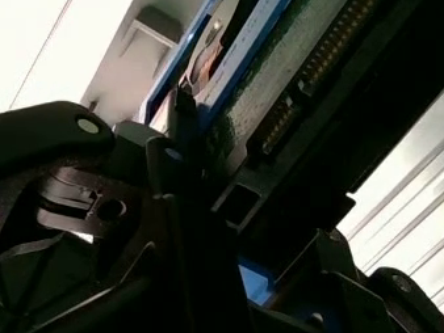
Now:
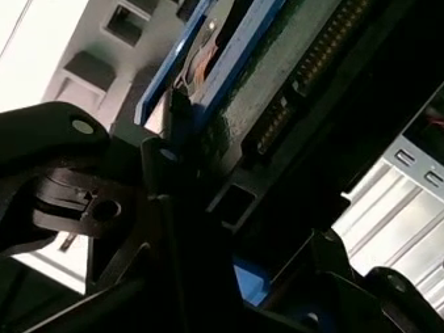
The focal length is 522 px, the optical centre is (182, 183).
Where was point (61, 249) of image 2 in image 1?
hidden
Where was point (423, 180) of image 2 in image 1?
out of view
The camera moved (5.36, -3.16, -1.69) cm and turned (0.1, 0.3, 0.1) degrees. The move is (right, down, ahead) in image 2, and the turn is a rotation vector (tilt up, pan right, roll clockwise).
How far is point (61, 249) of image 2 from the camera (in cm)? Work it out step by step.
Same point in image 1: hidden, so can't triangulate
Depth: about 53.5 cm
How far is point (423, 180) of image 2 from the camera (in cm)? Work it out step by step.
Same point in image 1: out of view, so can't triangulate
Depth: about 28.3 cm
